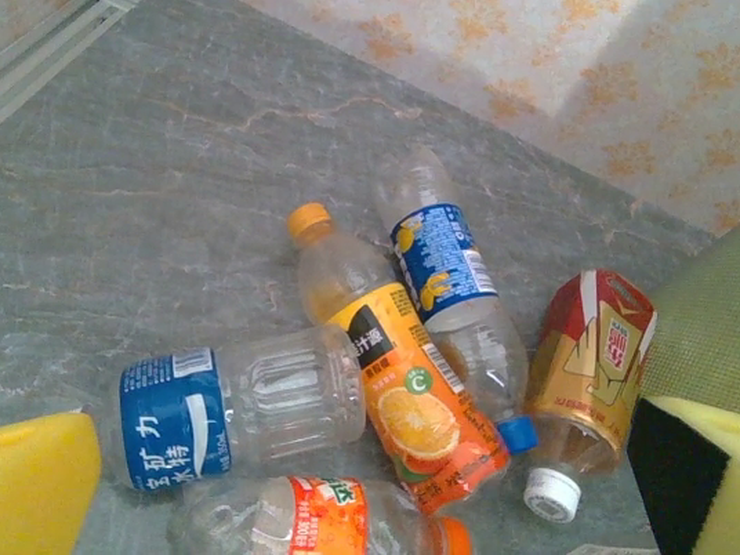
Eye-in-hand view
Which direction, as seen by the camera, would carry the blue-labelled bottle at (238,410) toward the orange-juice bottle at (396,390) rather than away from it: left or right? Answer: Right
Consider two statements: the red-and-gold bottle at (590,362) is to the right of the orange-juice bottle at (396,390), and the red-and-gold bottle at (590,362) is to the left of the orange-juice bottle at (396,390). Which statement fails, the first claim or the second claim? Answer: The second claim
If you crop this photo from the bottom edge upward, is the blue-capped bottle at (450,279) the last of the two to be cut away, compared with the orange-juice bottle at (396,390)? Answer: Yes
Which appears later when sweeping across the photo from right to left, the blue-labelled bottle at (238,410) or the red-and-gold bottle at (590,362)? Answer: The blue-labelled bottle
